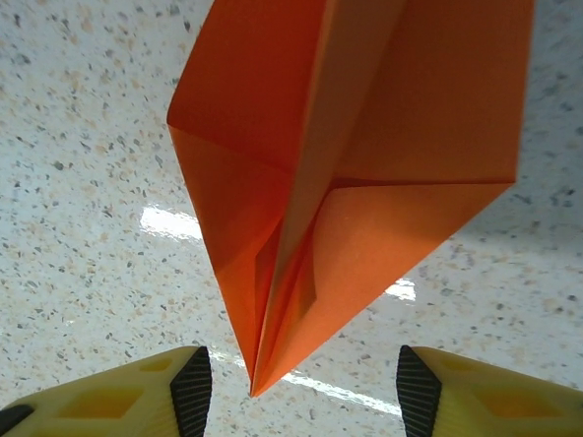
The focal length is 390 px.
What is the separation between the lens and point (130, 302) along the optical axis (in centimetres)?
16.2

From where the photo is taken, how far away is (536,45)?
0.098 meters

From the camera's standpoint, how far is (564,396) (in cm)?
6.4

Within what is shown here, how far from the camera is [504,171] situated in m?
0.108

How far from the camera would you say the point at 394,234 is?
0.384ft

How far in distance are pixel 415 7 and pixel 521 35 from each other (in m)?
0.028

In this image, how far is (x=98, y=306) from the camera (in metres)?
0.167

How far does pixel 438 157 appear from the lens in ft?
0.347

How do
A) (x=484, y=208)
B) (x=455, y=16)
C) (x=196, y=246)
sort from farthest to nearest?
(x=196, y=246), (x=484, y=208), (x=455, y=16)

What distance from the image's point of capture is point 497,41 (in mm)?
95

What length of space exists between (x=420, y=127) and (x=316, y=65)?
3.4cm

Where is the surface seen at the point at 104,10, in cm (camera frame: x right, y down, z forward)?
(-5.7, -6.4, 11.9)

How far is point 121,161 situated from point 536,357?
0.161 metres

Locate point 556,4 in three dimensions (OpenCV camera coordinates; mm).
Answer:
(66, -53, 94)

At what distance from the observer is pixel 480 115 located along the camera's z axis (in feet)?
0.331

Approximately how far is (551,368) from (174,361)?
12.7 cm

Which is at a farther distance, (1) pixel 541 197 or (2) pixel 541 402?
(1) pixel 541 197

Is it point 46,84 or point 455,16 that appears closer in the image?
point 455,16

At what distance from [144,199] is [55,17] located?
64 millimetres

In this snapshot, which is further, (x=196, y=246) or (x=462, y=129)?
(x=196, y=246)

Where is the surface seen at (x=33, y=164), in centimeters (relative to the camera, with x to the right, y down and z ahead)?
(-9.8, -2.0, 14.7)

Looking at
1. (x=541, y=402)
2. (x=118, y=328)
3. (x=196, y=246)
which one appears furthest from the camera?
(x=118, y=328)

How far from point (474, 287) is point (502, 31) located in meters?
0.077
